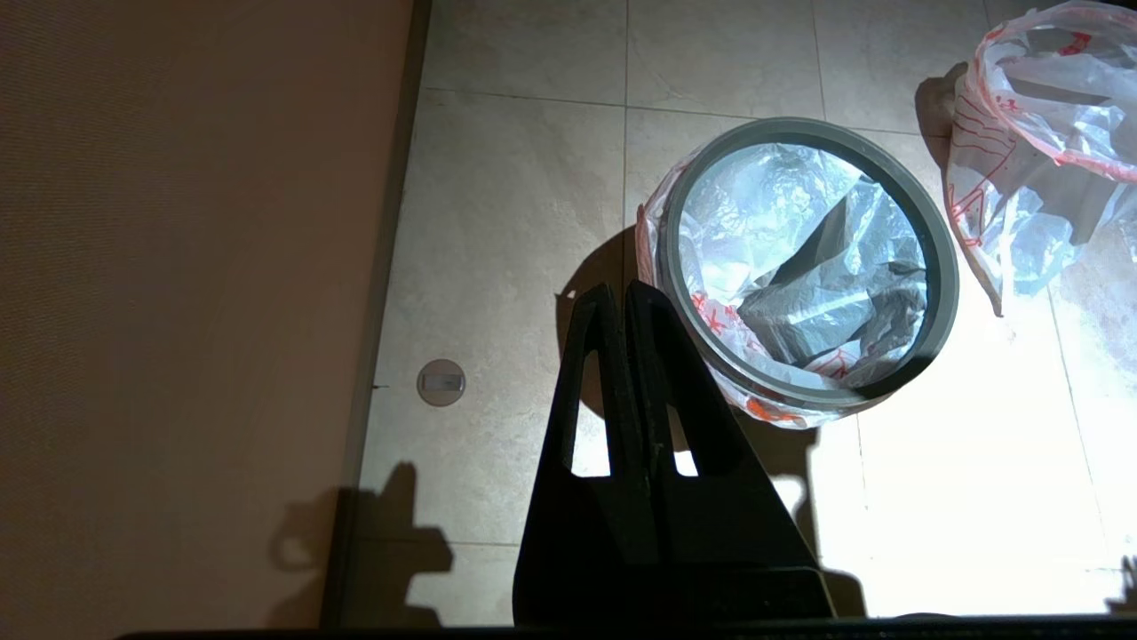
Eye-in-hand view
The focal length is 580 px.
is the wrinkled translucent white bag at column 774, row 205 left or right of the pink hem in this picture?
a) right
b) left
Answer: b)
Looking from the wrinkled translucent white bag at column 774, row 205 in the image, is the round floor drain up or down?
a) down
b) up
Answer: a)
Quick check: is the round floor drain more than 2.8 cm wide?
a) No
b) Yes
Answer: b)
